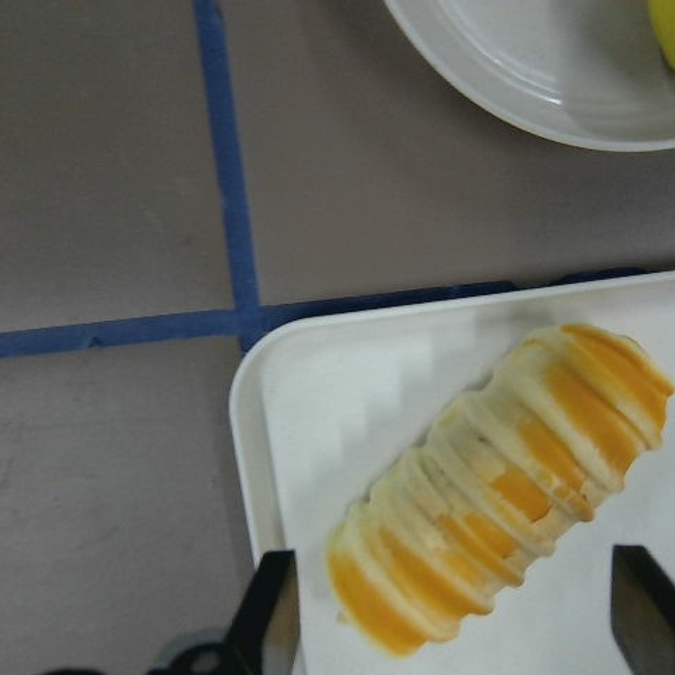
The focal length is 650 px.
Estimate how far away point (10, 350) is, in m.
0.25
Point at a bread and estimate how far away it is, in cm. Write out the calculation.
Position in the image: (518, 463)
Endpoints: (346, 619), (643, 350)
Span in pixels = √((643 − 346)² + (619 − 350)²) = 401 px
Physical span ≈ 14.2 cm
Distance = focal length × physical span / span in pixels = 650 × 14.2 / 401 = 23.0 cm
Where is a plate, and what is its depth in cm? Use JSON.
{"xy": [574, 71], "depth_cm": 23.9}
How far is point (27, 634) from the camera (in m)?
0.27
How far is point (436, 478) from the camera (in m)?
0.23
